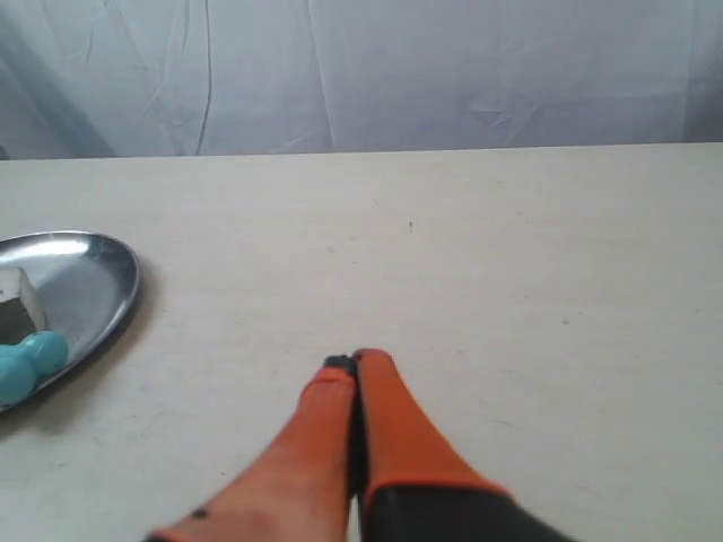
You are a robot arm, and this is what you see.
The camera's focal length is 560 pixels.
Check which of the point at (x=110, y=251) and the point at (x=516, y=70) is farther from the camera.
The point at (x=516, y=70).

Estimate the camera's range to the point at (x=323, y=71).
77.2 centimetres.

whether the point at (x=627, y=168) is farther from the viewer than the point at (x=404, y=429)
Yes.

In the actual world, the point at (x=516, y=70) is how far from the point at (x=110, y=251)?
51.8 centimetres.

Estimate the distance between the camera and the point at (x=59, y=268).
52.7 centimetres.

